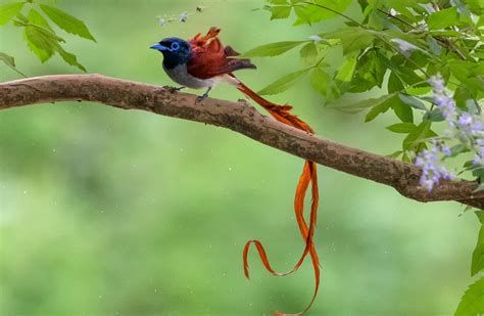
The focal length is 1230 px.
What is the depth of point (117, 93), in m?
1.229
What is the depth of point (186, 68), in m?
1.258
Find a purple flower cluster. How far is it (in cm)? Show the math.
Position in the image: (432, 167)
Endpoints: (429, 191), (434, 143)
Size in the image = √((434 − 429)² + (191 − 143)²) = 48 px
Real size ≈ 3.7 cm
Depth = focal length × real size ÷ size in the image = 1230 × 3.7 ÷ 48 = 94.8 cm
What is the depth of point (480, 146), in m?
0.976
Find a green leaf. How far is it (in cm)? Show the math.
Position in the image: (272, 49)
Endpoints: (238, 56), (306, 41)
Size in the image = √((306 − 238)² + (56 − 41)²) = 70 px
Real size ≈ 6.4 cm
Depth = focal length × real size ÷ size in the image = 1230 × 6.4 ÷ 70 = 112.5 cm
